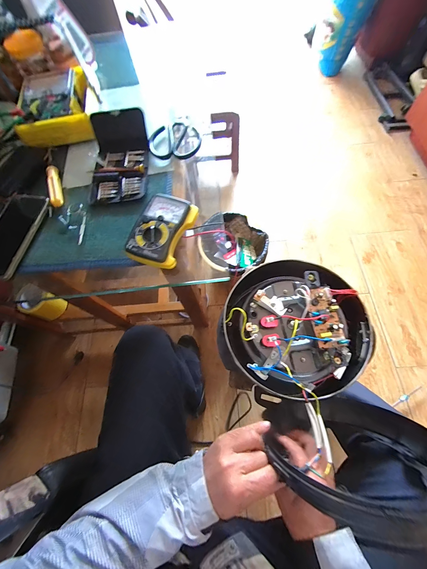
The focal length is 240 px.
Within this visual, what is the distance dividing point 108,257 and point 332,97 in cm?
198.8

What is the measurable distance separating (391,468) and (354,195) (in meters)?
1.241

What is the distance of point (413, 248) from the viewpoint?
1.087 metres

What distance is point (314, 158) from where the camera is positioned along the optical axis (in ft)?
4.626

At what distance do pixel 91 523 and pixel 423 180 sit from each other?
5.782 feet

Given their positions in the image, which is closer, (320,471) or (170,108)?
(320,471)

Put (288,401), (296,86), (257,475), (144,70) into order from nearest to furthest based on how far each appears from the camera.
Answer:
(257,475) < (288,401) < (144,70) < (296,86)

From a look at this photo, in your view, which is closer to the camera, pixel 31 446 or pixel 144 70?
pixel 31 446

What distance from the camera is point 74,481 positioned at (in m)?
0.417

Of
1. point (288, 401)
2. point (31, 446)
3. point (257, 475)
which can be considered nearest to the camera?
point (257, 475)

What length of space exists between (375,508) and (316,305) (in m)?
0.279

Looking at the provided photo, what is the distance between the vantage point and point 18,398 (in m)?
0.899

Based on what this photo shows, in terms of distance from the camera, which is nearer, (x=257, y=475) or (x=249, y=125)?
(x=257, y=475)

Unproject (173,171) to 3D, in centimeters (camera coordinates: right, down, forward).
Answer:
(-7.7, -21.9, 46.0)

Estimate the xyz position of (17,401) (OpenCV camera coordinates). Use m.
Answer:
(-0.738, 0.441, 0.896)

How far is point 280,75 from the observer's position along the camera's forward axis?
1.766 meters

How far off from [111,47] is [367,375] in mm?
1571

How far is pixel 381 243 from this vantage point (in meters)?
1.110

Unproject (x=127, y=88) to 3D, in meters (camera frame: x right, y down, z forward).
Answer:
(-0.365, -0.835, 1.012)

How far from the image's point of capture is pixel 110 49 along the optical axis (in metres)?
0.887

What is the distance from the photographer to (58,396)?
0.909 metres

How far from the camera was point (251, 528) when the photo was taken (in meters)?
0.425

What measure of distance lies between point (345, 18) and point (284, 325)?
207.0 cm
